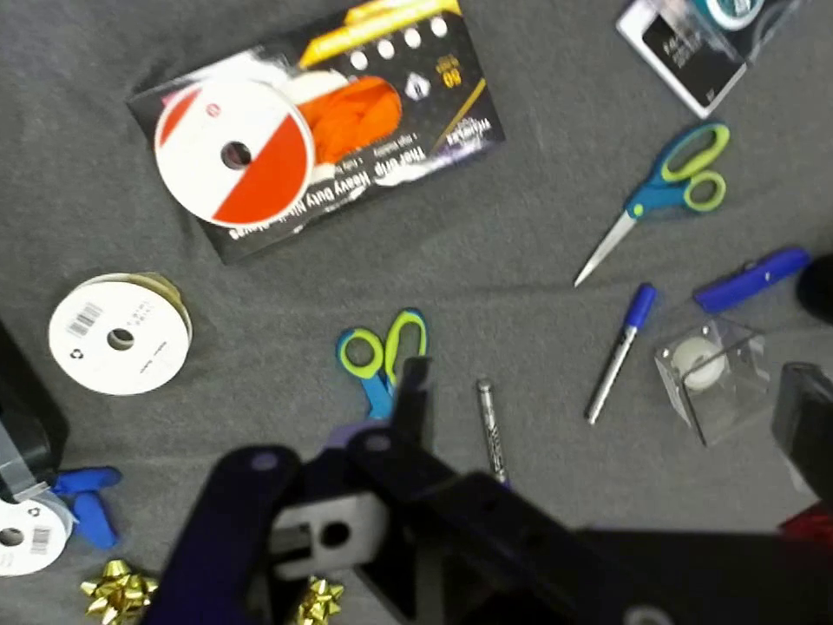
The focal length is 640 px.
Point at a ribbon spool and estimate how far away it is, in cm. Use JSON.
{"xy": [122, 326], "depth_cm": 51.3}
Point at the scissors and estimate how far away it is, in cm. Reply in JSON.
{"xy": [665, 192], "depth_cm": 62.1}
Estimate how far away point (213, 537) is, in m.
0.089
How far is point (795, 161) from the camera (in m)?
0.660
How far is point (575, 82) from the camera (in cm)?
56.7
